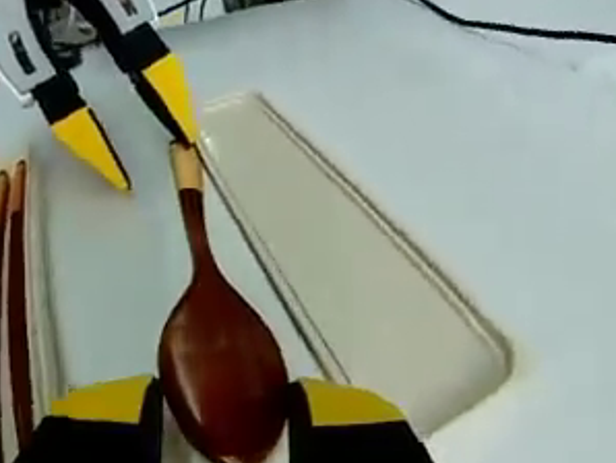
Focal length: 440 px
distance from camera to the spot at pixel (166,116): 20.9cm
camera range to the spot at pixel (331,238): 17.9cm
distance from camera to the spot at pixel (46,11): 18.1cm
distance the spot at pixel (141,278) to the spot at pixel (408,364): 10.9cm
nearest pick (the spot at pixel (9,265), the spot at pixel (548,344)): the spot at pixel (548,344)
